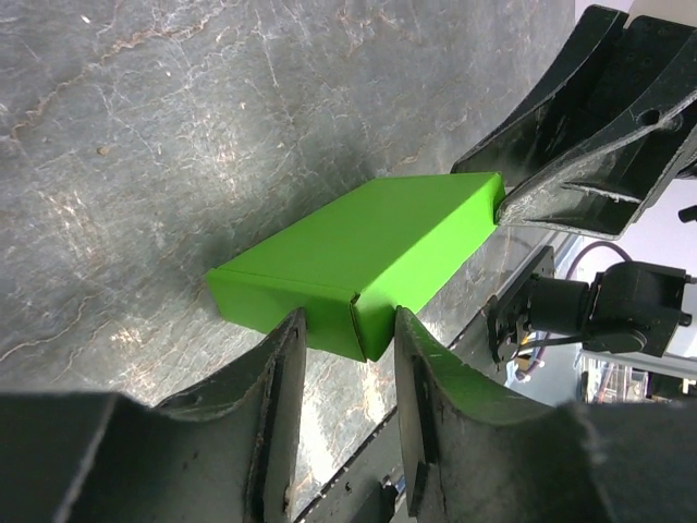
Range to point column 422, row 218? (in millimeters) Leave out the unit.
177

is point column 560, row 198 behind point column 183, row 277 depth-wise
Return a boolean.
True

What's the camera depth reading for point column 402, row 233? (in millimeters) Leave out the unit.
167

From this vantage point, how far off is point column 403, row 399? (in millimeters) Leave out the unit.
117

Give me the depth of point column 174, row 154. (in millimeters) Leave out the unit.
165

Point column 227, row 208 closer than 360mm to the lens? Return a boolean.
True

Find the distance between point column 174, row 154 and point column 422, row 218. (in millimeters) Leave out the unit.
101

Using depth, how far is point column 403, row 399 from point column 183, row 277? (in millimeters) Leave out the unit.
105

